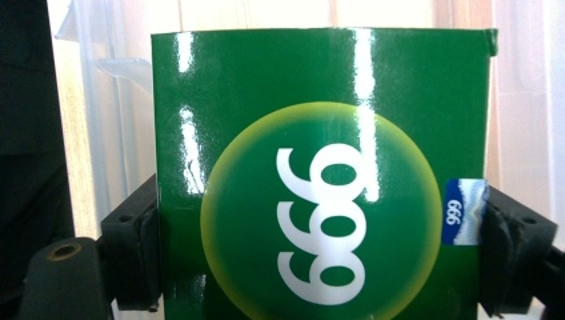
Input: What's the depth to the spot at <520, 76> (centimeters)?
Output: 19.9 centimeters
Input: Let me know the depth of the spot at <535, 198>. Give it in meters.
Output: 0.204 meters
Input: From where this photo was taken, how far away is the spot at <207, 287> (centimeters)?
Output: 7.2 centimeters
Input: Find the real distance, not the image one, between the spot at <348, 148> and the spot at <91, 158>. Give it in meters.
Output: 0.165 meters
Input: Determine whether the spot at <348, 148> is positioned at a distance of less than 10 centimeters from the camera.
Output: yes
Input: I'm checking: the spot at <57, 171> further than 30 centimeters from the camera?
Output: no
